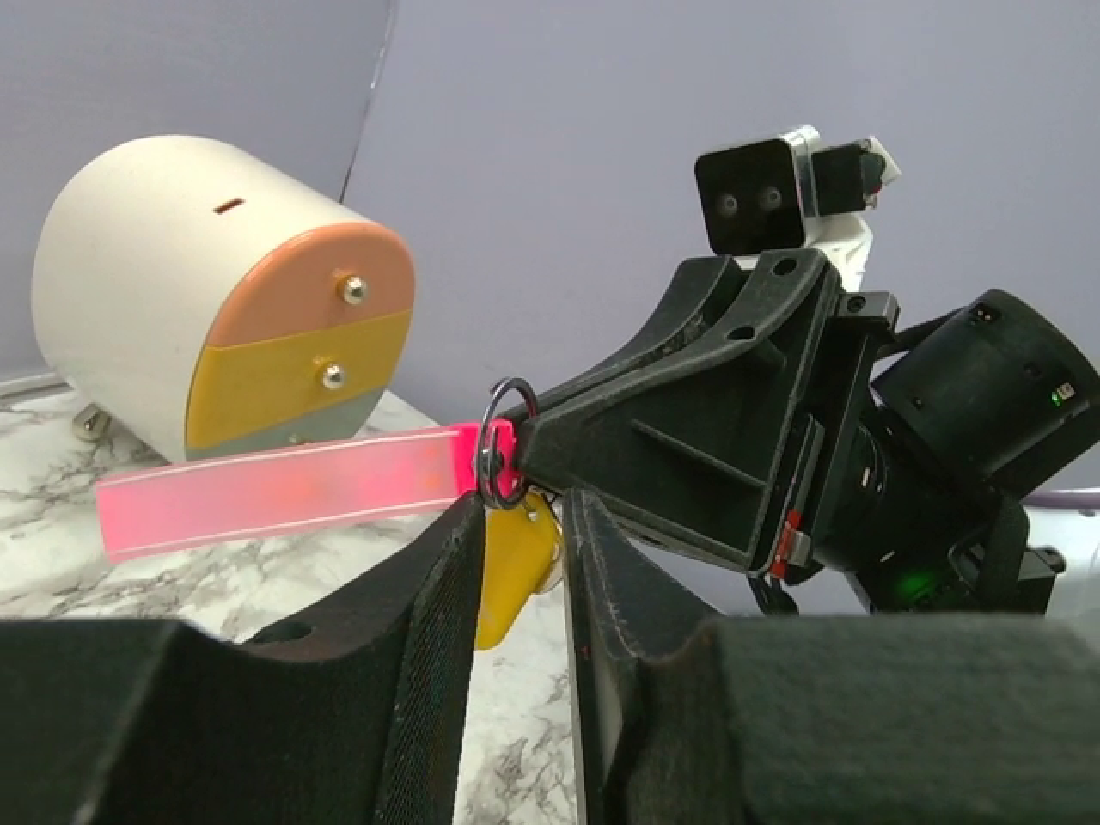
Which is shorter in length in real life, the cylinder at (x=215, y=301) or the pink elongated key tag?
(A) the cylinder (B) the pink elongated key tag
B

With the cylinder as the goal, is the required motion of the yellow key to the left or to the right in the image?
(A) right (B) left
B

Left or right: which way does the pink elongated key tag travel to reach the cylinder in this shot?
(A) right (B) left
B

If a person carried the pink elongated key tag to the cylinder, would they be moving it farther from the camera or closer to the camera?
(A) farther (B) closer
A

The cylinder is the goal; which way does the yellow key move relative to the camera: farther or closer?
(A) farther (B) closer
A

To put the pink elongated key tag at the cylinder, which way in the frame must it move? Select up or down.
(A) up (B) down
A

